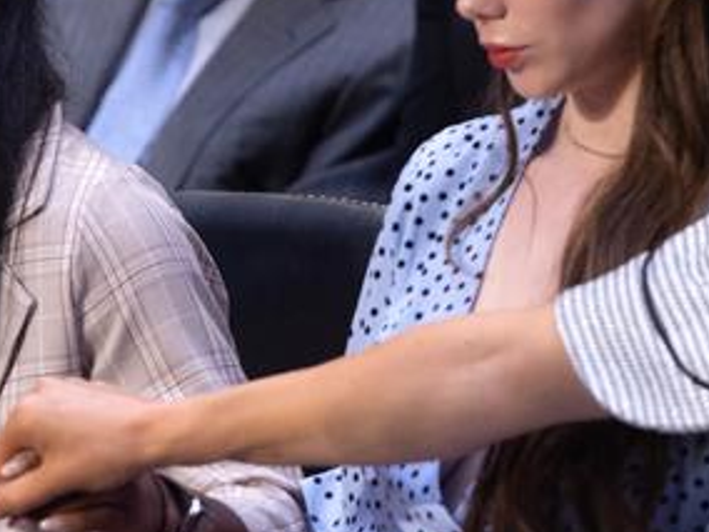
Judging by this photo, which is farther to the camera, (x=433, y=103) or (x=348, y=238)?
(x=433, y=103)

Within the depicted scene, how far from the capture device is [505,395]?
154 inches

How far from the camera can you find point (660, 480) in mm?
4172

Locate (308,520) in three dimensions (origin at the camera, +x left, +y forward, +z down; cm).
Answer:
(4, 476, 19)

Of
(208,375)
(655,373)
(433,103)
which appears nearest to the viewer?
(655,373)

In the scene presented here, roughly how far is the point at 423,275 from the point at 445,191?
0.35 feet

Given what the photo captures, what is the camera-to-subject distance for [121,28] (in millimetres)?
7511

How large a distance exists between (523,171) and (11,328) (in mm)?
403

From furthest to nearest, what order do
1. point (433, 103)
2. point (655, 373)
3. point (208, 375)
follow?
point (433, 103) > point (208, 375) > point (655, 373)

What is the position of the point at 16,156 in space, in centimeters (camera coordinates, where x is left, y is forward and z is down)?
(26, 479, -8)

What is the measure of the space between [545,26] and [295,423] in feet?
1.71

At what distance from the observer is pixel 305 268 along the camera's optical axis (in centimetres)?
527

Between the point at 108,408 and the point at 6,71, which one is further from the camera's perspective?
the point at 6,71

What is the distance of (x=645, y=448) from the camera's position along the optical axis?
417cm

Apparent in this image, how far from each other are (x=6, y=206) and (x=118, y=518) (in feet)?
1.86

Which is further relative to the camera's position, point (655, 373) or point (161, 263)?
point (161, 263)

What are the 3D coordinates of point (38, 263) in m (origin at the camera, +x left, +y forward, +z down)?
(0.24, 4.70, 0.00)

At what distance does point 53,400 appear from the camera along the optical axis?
4.05m

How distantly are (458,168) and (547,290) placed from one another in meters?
0.32

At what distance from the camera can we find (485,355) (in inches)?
154

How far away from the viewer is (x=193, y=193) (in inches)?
216

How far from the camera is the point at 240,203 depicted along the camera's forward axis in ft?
17.6

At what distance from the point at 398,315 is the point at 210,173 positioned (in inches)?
94.3
